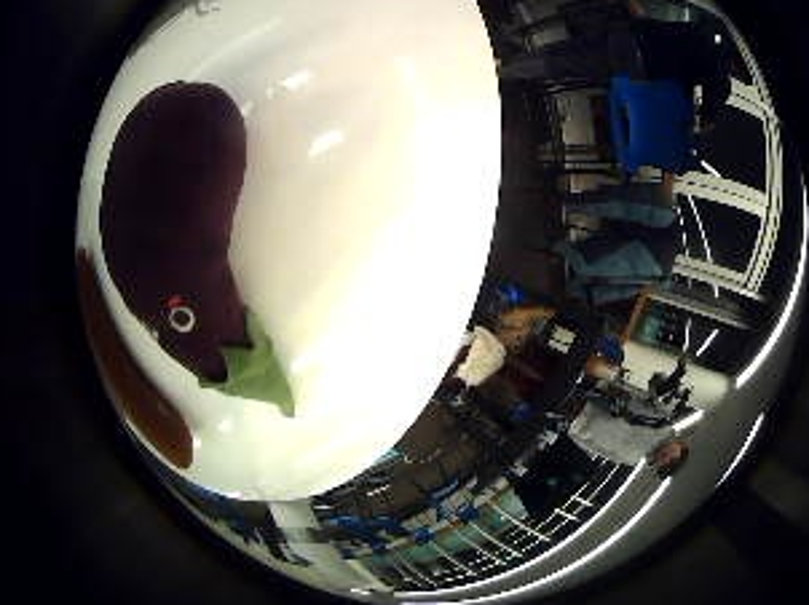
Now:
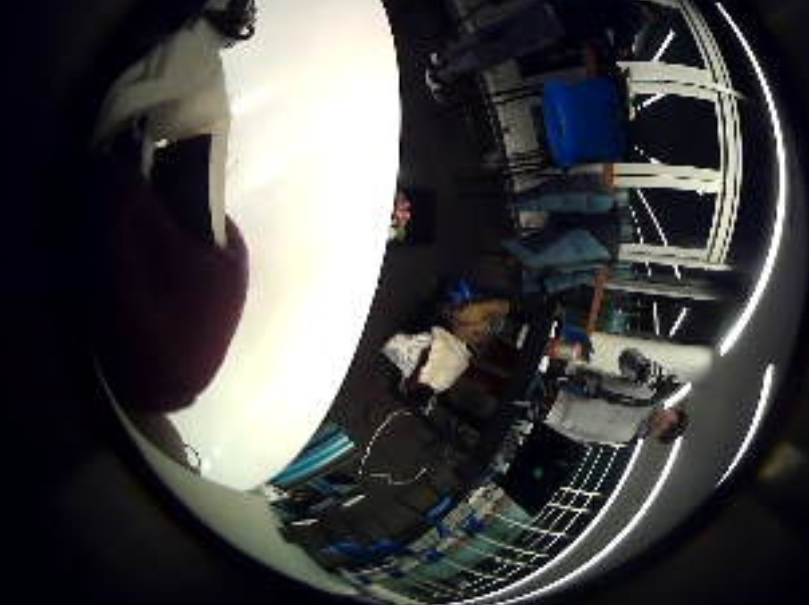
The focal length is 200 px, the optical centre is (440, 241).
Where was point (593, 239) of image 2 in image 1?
[649, 254]
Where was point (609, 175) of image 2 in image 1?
[669, 185]
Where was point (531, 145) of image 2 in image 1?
[586, 140]
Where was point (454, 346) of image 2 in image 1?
[493, 346]
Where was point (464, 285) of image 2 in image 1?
[512, 286]
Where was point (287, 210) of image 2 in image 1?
[374, 281]
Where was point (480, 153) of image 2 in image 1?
[535, 144]
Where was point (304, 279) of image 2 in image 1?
[392, 350]
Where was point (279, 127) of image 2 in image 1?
[352, 161]
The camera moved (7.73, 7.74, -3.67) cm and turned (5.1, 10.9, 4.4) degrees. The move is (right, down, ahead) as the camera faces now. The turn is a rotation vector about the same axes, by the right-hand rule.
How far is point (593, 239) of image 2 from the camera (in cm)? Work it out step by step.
Match in image 1: (649, 254)
Lens distortion: too large to triangulate
Estimated depth ≈ 89.4 cm
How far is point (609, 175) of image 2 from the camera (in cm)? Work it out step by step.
Match in image 1: (669, 185)
Lens distortion: too large to triangulate
Estimated depth ≈ 107.8 cm
